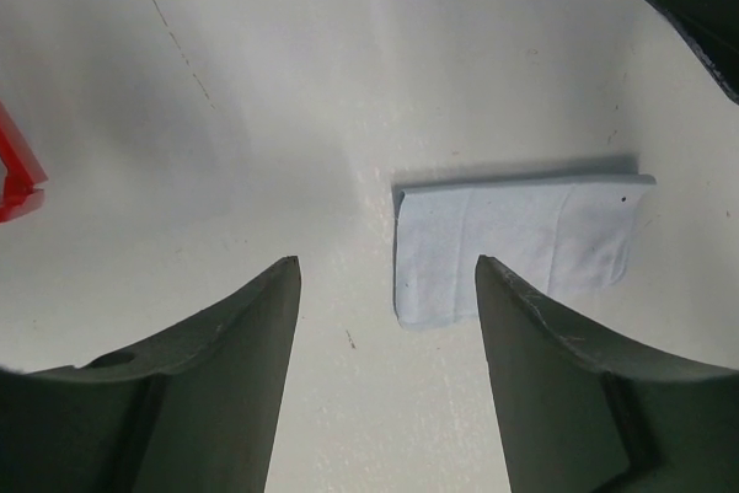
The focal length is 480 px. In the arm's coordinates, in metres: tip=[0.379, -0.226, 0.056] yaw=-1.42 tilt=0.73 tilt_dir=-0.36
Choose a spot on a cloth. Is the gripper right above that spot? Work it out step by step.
Cloth: pixel (561, 231)
Spot straight below the gripper: (344, 223)
Offset right in the image ≈ 0.110 m
Offset up in the image ≈ -0.020 m
Image right, in the arm's axes = (cos(yaw), sin(yaw)) = (cos(-1.42), sin(-1.42)) = (0.150, -0.989)
Image up, in the arm's axes = (-sin(yaw), cos(yaw)) = (0.989, 0.150)
Move = offset right × image right + offset up × image up = 0.110 × (0.150, -0.989) + (-0.020) × (0.989, 0.150) = (-0.003, -0.112) m
Goal = tip + move = (0.379, -0.226) + (-0.003, -0.112) = (0.376, -0.338) m
Length of the move = √((-0.003)² + (-0.112)²) = 0.112 m
Lined up (within 0.02 m)? 0.112 ≥ 0.02, so no
